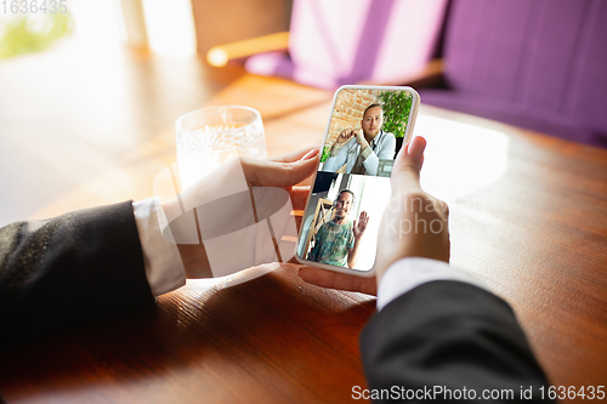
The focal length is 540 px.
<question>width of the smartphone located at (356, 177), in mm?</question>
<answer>57 millimeters</answer>
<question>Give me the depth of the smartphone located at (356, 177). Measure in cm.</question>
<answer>41.1 centimeters</answer>
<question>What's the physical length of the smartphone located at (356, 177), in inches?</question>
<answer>5.7 inches</answer>
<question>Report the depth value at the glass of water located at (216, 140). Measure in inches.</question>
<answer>19.0 inches</answer>
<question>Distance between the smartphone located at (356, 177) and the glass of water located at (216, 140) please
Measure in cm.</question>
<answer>14.2 centimeters</answer>
